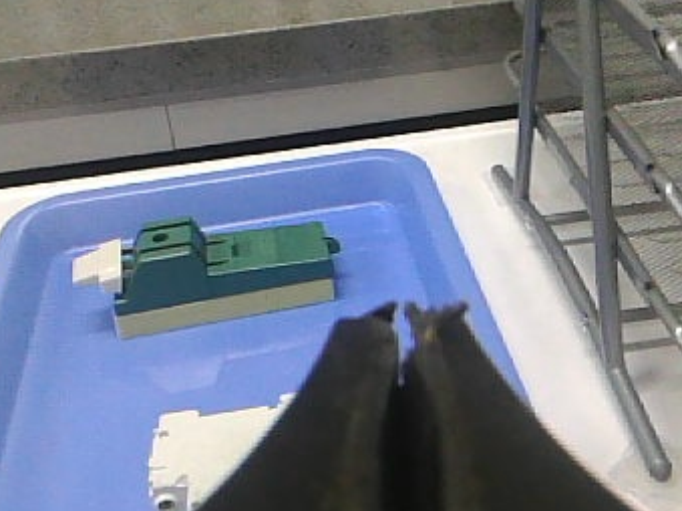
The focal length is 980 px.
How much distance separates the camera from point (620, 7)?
1.288ft

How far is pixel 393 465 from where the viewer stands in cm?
10.0

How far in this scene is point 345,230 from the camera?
62.6 cm

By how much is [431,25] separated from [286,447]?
0.641 meters

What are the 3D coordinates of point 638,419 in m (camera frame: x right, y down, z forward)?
(0.134, 0.073, 0.449)

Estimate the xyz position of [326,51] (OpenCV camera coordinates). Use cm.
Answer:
(-1.1, -14.7, 70.4)

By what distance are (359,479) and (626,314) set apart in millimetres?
453

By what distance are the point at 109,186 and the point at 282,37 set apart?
0.159m

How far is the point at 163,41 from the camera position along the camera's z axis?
0.688m

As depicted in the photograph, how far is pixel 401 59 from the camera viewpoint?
71.3cm

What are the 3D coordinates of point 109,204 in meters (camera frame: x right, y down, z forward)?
(-0.147, -0.033, 0.639)

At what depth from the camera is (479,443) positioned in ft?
0.275

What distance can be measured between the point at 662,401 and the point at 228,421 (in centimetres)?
20.7

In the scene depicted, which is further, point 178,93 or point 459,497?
point 178,93

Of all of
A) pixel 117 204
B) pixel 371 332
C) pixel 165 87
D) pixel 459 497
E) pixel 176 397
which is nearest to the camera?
pixel 459 497

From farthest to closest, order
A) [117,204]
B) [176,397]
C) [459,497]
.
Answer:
1. [117,204]
2. [176,397]
3. [459,497]

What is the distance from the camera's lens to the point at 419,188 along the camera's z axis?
0.609m

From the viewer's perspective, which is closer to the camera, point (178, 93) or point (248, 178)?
point (248, 178)

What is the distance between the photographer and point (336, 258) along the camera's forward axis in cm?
60.1

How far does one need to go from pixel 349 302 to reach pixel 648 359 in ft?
0.543

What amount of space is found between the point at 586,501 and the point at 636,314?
1.496ft

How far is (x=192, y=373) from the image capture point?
1.709 ft

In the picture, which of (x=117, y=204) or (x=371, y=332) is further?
(x=117, y=204)
